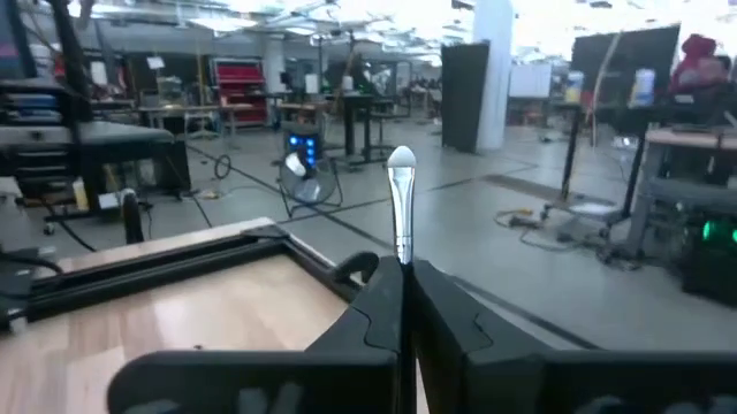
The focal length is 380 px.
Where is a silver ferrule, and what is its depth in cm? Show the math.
Pixel: (403, 253)
Endpoints: (401, 167), (401, 262)
Apparent size = 262 - 167 = 95 px
True size ≈ 2.6 cm
Depth = focal length * true size / apparent size = 380 * 2.6 / 95 = 10.4 cm
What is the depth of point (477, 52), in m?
4.993
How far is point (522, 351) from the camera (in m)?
0.058
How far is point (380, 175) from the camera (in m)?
4.496
